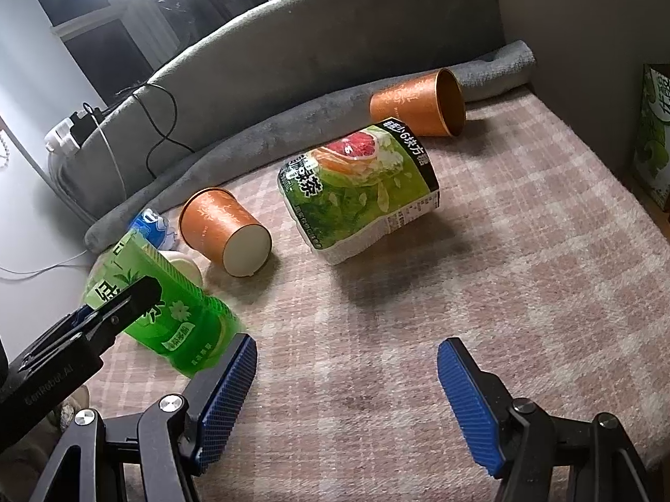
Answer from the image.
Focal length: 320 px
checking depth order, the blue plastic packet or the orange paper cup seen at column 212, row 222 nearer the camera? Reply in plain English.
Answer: Measured from the camera, the closer of the blue plastic packet and the orange paper cup seen at column 212, row 222 is the orange paper cup.
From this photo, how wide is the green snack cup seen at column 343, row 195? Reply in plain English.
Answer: The green snack cup seen at column 343, row 195 is approximately 9.5 cm in width.
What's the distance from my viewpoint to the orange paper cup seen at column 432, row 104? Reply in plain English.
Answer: The orange paper cup seen at column 432, row 104 lies at roughly 25.2 cm from the camera.
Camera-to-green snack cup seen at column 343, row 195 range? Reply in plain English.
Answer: The green snack cup seen at column 343, row 195 appears at a camera distance of 19.4 cm.
